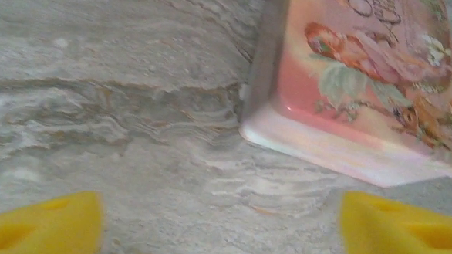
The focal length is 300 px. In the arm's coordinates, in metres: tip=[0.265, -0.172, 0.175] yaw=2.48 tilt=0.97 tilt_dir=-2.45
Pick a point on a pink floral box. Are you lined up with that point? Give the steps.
Pink floral box: at (359, 71)
Going straight down, the gripper lands at: (156, 235)
Gap right in the picture ≈ 0.139 m
Gap up in the picture ≈ 0.118 m
Picture right, in the arm's axes = (cos(yaw), sin(yaw)) = (cos(2.48), sin(2.48)) = (-0.789, 0.614)
Picture up, in the arm's axes = (-sin(yaw), cos(yaw)) = (-0.614, -0.789)
Move = gap right · picture right + gap up · picture up = 0.139 · (-0.789, 0.614) + 0.118 · (-0.614, -0.789) = (-0.182, -0.008) m
New position = tip + move = (0.265, -0.172) + (-0.182, -0.008) = (0.083, -0.180) m
Length of the move = √((-0.182)² + (-0.008)²) = 0.182 m
Lined up (within 0.02 m)? 0.182 ≥ 0.02, so no
